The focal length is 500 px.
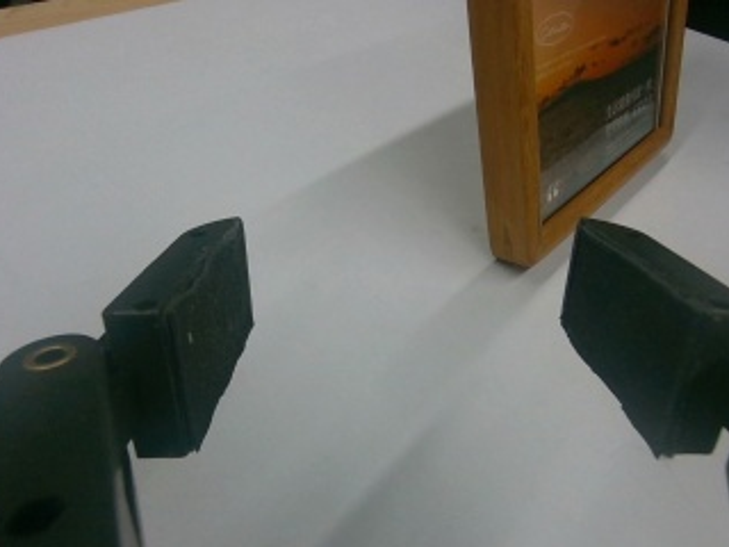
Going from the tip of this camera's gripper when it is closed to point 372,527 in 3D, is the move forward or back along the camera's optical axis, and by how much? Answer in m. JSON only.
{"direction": "forward", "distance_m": 0.036}

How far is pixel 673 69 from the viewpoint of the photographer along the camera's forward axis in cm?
27.7

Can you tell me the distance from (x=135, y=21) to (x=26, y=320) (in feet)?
0.876

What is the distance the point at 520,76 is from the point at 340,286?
0.348 feet

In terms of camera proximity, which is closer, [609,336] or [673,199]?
[609,336]

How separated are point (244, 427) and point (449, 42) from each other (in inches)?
13.69

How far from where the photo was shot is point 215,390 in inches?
3.42

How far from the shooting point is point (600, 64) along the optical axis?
0.721 ft

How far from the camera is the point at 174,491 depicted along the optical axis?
14.5cm

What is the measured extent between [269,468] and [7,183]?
0.596ft

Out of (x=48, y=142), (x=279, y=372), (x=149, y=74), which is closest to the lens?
(x=279, y=372)

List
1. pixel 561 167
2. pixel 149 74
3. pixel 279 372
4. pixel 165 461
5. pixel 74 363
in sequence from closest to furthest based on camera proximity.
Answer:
pixel 74 363, pixel 165 461, pixel 279 372, pixel 561 167, pixel 149 74

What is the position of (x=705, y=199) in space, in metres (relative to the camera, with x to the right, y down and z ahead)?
(0.199, -0.043, 0.280)

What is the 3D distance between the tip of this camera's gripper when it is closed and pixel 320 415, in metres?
0.082

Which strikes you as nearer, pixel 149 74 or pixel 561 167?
pixel 561 167

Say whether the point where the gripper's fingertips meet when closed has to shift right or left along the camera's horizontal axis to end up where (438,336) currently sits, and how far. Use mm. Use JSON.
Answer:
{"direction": "right", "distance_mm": 21}

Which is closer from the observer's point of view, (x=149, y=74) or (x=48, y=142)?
(x=48, y=142)

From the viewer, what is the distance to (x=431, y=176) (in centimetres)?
26.6

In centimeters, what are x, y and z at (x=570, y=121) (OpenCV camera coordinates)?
(9.1, -6.7, 21.4)

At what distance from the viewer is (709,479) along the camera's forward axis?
164 millimetres

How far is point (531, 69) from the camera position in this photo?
0.598 ft

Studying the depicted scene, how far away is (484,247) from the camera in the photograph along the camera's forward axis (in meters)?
0.232

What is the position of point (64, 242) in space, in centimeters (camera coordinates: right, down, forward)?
(-12.3, -1.3, 20.6)

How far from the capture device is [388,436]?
0.163 metres

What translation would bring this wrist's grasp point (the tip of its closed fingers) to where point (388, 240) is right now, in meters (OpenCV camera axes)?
(0.003, -0.011, 0.120)

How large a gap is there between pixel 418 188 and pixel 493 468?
146 millimetres

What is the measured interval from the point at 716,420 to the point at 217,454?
0.432 ft
